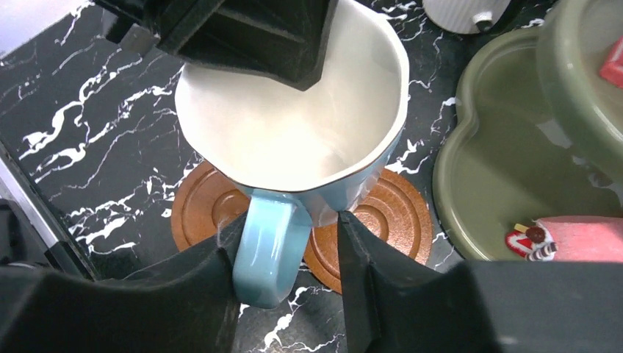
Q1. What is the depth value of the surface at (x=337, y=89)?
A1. approximately 0.148 metres

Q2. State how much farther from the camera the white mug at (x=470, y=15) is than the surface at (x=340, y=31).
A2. approximately 0.170 metres

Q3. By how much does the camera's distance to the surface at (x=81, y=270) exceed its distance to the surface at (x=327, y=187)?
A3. approximately 0.168 metres

